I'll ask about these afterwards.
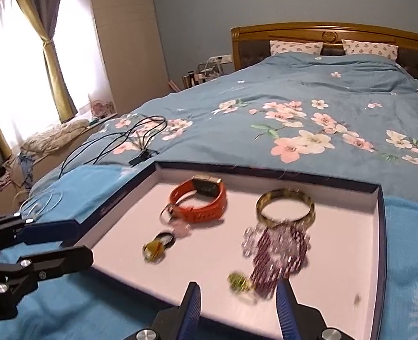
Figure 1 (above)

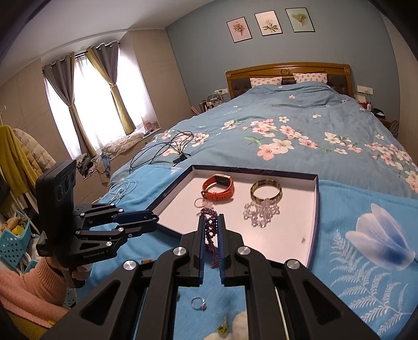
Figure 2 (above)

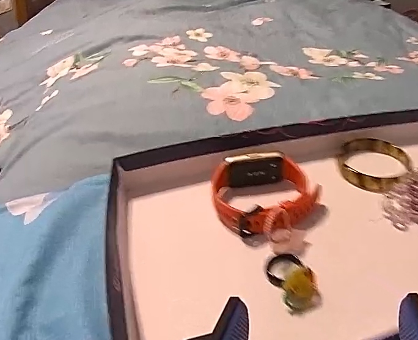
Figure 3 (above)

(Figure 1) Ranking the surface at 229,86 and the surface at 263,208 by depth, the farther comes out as the surface at 229,86.
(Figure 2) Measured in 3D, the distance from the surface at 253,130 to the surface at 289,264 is 67.5 centimeters.
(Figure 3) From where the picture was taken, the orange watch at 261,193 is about 26.8 centimeters away.
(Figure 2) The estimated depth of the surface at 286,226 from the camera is 22.3 centimeters.
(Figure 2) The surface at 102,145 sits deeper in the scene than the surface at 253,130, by 139.9 centimeters.
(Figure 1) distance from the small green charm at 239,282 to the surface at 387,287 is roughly 12.4 centimeters
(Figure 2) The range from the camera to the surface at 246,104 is 141.5 centimeters.
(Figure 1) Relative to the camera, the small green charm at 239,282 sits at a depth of 18.8 centimeters.
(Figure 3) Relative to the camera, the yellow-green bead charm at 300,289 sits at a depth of 18.6 centimeters.
